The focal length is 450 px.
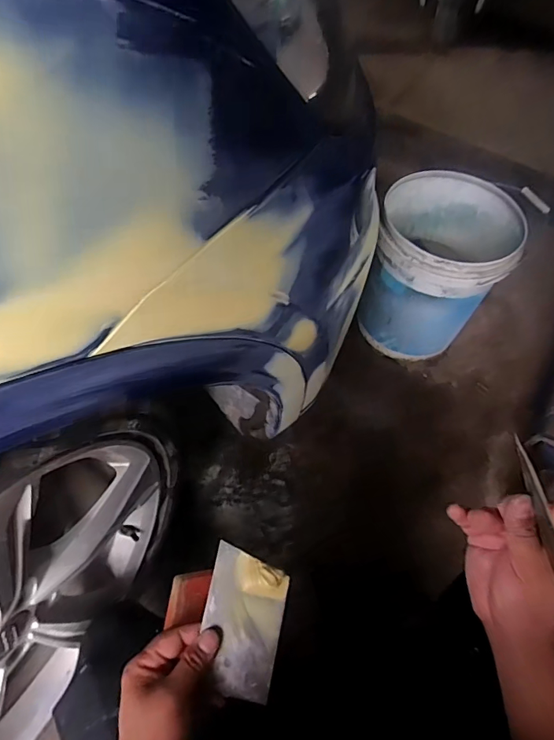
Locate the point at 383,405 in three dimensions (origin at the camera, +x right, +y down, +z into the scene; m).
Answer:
(0.253, 0.083, 1.058)

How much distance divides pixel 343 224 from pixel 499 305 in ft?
3.323

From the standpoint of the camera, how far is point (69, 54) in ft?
0.548

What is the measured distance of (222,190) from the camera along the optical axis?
0.243 metres

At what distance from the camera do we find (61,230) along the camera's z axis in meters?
0.179

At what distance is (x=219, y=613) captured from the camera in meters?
0.425

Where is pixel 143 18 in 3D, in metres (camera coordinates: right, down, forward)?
(-0.055, -0.145, 0.184)

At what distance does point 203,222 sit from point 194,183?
2.0cm

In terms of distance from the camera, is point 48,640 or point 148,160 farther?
point 48,640

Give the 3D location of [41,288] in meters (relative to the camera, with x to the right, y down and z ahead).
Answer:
(-0.094, -0.033, 0.178)

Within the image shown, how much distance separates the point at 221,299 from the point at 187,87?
0.373 feet

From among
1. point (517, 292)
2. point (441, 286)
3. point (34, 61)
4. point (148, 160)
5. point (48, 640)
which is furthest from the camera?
point (517, 292)

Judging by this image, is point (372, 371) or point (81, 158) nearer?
point (81, 158)

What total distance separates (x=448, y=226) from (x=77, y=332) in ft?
3.478

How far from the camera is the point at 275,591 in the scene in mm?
422

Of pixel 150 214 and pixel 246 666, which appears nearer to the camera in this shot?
pixel 150 214

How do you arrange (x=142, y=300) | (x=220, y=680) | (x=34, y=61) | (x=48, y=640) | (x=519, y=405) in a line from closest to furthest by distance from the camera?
(x=34, y=61) → (x=142, y=300) → (x=220, y=680) → (x=48, y=640) → (x=519, y=405)

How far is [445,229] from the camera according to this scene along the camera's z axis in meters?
1.088

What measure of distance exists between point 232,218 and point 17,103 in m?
0.119

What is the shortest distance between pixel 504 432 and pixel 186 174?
1012mm

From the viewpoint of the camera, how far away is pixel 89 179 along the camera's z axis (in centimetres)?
18.3

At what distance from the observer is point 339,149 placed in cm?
33.9

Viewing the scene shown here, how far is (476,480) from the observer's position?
98.3 cm
